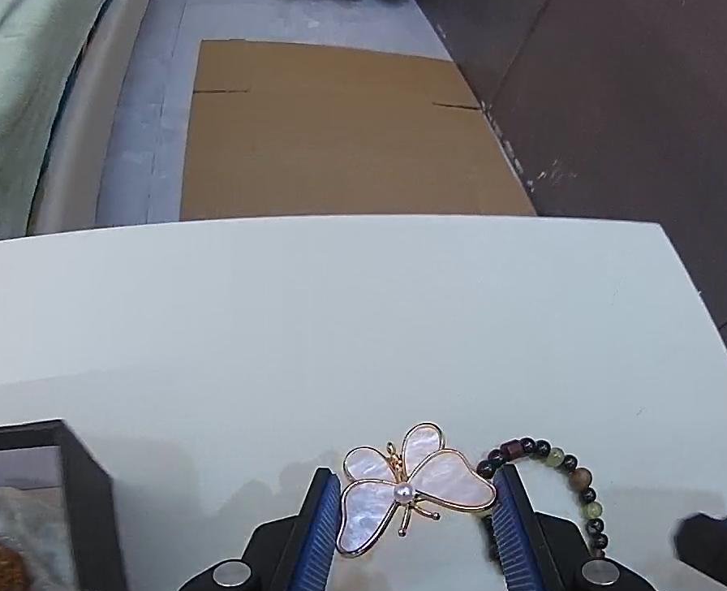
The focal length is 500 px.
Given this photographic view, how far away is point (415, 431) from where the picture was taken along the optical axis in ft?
0.446

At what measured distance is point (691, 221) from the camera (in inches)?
24.74

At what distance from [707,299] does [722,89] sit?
12.67 inches

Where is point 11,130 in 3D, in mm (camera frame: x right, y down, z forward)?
(-264, -131, 290)

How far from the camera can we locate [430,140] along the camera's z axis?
1048mm

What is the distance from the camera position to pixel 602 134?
800 millimetres

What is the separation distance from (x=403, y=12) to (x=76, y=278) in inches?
61.30

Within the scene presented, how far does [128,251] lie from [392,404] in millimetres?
133

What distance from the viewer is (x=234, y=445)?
171 millimetres

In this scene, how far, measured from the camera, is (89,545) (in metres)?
0.101

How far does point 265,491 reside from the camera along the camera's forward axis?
0.540ft

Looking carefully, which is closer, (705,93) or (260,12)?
(705,93)

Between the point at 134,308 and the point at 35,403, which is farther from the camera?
the point at 134,308

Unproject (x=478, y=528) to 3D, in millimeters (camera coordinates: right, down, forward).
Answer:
(43, 89, 173)

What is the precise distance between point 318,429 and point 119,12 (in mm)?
823

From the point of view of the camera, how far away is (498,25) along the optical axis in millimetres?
1076

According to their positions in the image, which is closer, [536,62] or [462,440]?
[462,440]
